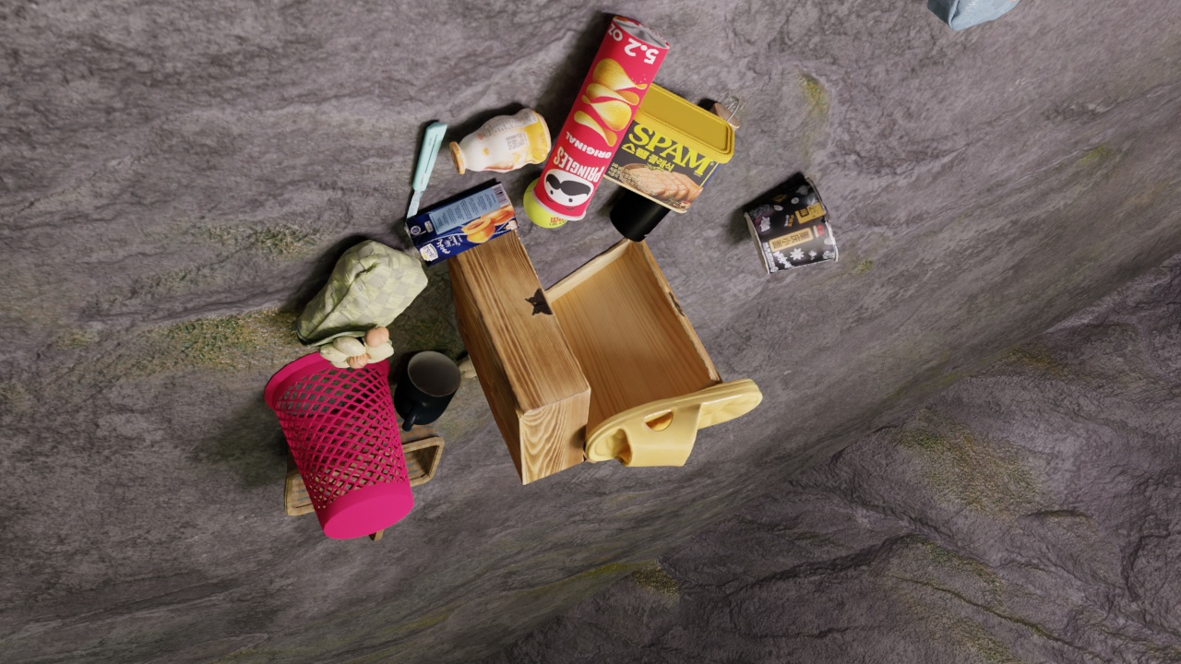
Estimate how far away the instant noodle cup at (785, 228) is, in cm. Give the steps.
Opposite edges: (796, 173), (832, 261)
Real span across the line of sight ≈ 14.9 cm
Apparent span = √((832 − 796)² + (261 − 173)²) = 95 px
Focal length ≈ 850 px
Distance = focal length × real span ÷ apparent span = 850 × 14.9 ÷ 95 = 133.3 cm
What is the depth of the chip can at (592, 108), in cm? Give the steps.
Opposite edges: (643, 26), (548, 217)
Real span across the line of sight ≈ 23.8 cm
Apparent span = √((643 − 548)² + (217 − 26)²) = 213 px
Distance = focal length × real span ÷ apparent span = 850 × 23.8 ÷ 213 = 95.0 cm
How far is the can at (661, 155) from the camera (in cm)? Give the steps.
Opposite edges: (698, 105), (651, 199)
Real span across the line of sight ≈ 12.7 cm
Apparent span = √((698 − 651)² + (199 − 105)²) = 105 px
Distance = focal length × real span ÷ apparent span = 850 × 12.7 ÷ 105 = 102.8 cm
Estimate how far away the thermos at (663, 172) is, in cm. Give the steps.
Opposite edges: (705, 99), (633, 241)
Real span across the line of sight ≈ 21.1 cm
Apparent span = √((705 − 633)² + (241 − 99)²) = 159 px
Distance = focal length × real span ÷ apparent span = 850 × 21.1 ÷ 159 = 112.8 cm
